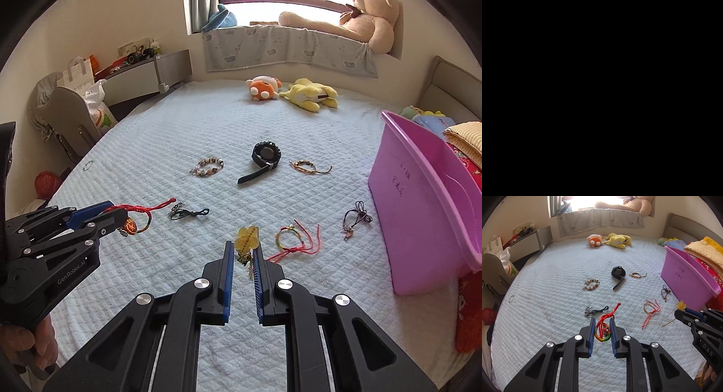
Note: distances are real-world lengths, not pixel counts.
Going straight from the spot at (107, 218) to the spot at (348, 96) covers 120.6 cm.
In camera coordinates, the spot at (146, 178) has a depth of 41.6 cm.
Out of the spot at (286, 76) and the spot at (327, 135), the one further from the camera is the spot at (286, 76).
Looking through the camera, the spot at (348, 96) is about 81.8 cm away.
